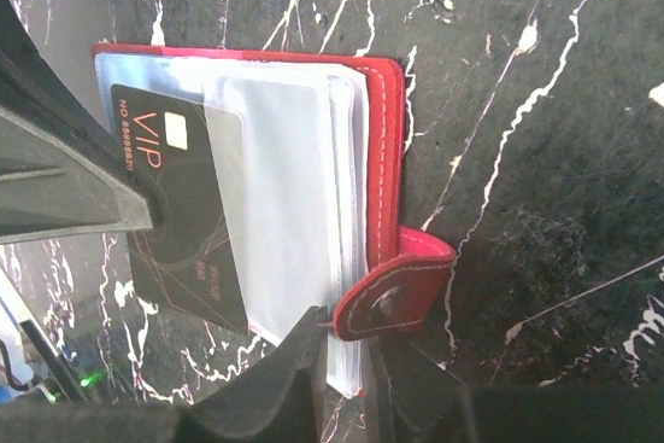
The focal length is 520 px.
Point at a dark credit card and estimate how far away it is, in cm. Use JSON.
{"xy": [181, 254], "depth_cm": 20.1}
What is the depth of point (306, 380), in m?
0.100
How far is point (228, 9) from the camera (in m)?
0.156
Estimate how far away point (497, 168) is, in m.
0.114
